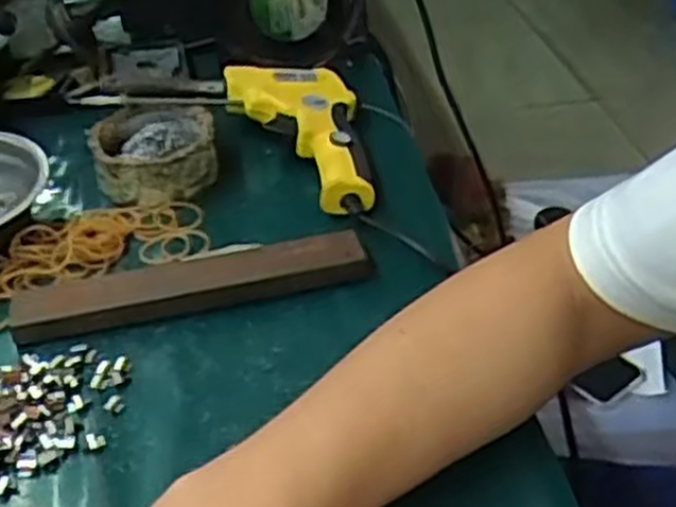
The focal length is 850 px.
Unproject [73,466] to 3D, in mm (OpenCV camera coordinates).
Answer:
(-123, 99, 393)

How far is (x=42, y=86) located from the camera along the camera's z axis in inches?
27.10

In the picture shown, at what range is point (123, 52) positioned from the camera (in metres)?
0.731

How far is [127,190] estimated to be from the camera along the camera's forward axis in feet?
1.794

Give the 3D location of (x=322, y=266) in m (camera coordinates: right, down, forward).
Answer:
(-0.009, 0.007, 0.480)

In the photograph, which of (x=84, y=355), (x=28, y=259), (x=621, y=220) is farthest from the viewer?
(x=28, y=259)

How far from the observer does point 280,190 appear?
57.3 cm

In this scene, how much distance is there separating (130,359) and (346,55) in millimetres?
359

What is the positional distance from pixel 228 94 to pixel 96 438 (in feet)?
0.928

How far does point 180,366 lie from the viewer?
0.439 m

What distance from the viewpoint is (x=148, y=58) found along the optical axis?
0.718 metres

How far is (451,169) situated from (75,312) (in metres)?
0.709

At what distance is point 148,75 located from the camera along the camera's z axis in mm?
709

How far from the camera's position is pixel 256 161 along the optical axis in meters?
0.602

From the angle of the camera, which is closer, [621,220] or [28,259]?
[621,220]

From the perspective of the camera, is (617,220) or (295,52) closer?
(617,220)

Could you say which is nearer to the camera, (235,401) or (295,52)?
(235,401)

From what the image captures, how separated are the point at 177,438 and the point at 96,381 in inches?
2.27

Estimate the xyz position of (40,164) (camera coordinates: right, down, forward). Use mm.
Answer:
(-194, -58, 548)

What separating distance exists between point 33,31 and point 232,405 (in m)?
0.382

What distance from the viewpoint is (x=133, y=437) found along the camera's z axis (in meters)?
0.405

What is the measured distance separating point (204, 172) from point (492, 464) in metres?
0.285

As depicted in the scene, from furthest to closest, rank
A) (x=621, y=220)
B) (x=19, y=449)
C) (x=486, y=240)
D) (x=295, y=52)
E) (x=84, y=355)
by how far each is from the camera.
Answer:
(x=486, y=240) → (x=295, y=52) → (x=84, y=355) → (x=19, y=449) → (x=621, y=220)
